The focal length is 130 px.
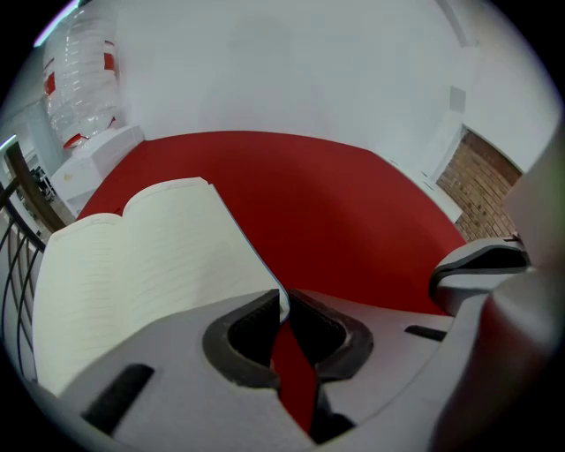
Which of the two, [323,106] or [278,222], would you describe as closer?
[278,222]

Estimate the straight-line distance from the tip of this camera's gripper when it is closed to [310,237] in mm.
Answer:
78

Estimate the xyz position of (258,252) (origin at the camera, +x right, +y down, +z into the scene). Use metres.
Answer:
(-0.027, 0.030, 0.144)

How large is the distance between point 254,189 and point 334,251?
0.157 meters

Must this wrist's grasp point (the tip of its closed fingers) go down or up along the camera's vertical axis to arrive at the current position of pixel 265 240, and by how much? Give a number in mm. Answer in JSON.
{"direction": "up", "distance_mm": 34}

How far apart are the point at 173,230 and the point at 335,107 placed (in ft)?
2.308

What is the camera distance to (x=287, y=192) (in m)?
0.229

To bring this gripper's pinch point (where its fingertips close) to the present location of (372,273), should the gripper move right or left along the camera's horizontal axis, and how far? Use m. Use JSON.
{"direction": "right", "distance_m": 0.111}

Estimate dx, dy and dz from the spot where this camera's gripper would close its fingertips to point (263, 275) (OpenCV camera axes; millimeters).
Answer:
(-28, 1, 25)

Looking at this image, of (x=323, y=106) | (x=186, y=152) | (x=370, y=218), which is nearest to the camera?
(x=370, y=218)

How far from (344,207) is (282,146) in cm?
30.1

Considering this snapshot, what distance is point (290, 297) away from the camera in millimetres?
95

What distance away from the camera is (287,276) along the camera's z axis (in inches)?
5.20

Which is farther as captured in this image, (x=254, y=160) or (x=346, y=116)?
(x=346, y=116)

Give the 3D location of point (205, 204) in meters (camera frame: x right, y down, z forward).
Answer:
(-0.109, -0.029, 0.172)

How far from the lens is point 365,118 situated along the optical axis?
0.482m

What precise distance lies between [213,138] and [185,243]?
0.425 metres

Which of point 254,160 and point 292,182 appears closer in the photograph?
point 292,182

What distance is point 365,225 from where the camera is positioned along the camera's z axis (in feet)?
0.682

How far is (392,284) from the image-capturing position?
14.1 centimetres

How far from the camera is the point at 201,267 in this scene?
0.117 m

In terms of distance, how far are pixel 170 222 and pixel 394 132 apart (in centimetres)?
97.9

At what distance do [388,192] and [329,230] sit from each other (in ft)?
0.913

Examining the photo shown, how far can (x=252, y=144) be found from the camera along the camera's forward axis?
36.8 cm

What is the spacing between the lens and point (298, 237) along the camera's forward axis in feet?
0.555

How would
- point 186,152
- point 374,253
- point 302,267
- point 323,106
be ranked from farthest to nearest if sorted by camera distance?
1. point 323,106
2. point 186,152
3. point 374,253
4. point 302,267

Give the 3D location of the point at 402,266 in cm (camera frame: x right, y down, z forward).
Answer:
(18.6, 6.5, 16.1)
